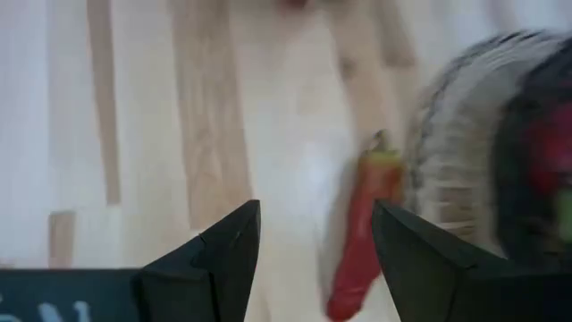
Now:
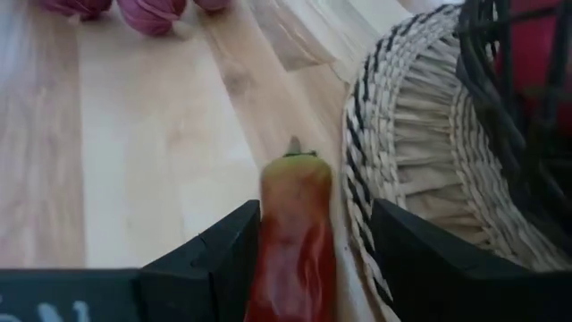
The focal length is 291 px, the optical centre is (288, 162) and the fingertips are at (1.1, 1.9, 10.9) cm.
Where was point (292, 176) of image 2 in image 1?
[380, 169]
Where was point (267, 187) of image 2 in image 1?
[364, 172]
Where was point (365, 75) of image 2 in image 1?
[438, 91]
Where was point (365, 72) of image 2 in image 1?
[439, 89]
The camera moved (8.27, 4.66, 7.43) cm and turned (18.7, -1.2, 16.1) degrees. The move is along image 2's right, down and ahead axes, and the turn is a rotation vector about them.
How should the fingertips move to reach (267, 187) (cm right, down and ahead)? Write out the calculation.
In image 1: (364, 172)
Lens distortion: small
Without the rotation = (364, 172) rotated by (-18.7, 1.2, -16.1) degrees = (389, 246)
Disparity in x = 389 − 267 = 122 px
Pixels from centre = 389 − 288 = 101 px
Depth = (focal length × move right − pixels from centre × move ahead) ÷ disparity = (291 × 8.27 − 101 × 7.43) ÷ 122 = (2406.57 − 750.43) ÷ 122 = 1656.14 ÷ 122 = 13.6 cm
Right of the camera = (x − centre x) × depth ÷ focal length = (267 − 288) × 13.6 ÷ 291 = -1.0 cm
Down from the camera = (y − centre y) × depth ÷ focal length = (187 − 162) × 13.6 ÷ 291 = 1.2 cm
From the fingertips = (right, down, depth) − fingertips = (-1.0, 1.2, 13.6) − (1.1, 1.9, 10.9) = (-2.1, -0.7, 2.7) cm
Would closing now pinch that exact spot? no
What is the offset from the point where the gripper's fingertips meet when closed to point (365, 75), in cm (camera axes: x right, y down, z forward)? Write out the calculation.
In image 1: (438, 91)
Lens distortion: small
Without the rotation = (438, 91) rotated by (-18.7, 1.2, -16.1) degrees = (427, 148)
Disparity in y = 148 − 75 = 73 px
Pixels from centre = 148 − 162 = -14 px
Depth = (focal length × move down − pixels from centre × move ahead) ÷ disparity = (291 × 4.66 − (-14) × 7.43) ÷ 73 = (1356.06 − (-104.02)) ÷ 73 = 1460.08 ÷ 73 = 20.0 cm
Right of the camera = (x − centre x) × depth ÷ focal length = (365 − 288) × 20.0 ÷ 291 = 5.3 cm
Down from the camera = (y − centre y) × depth ÷ focal length = (75 − 162) × 20.0 ÷ 291 = -6.0 cm
From the fingertips = (right, down, depth) − fingertips = (5.3, -6.0, 20.0) − (1.1, 1.9, 10.9) = (4.2, -7.9, 9.1) cm
Would closing now pinch that exact spot? no
